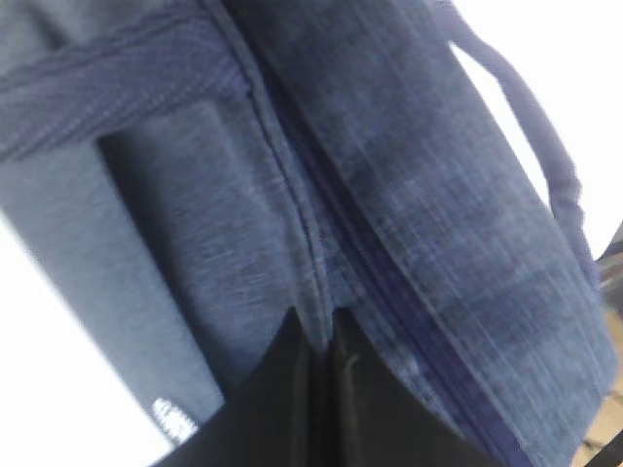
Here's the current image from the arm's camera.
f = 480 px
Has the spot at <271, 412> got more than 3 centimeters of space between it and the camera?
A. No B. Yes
B. Yes
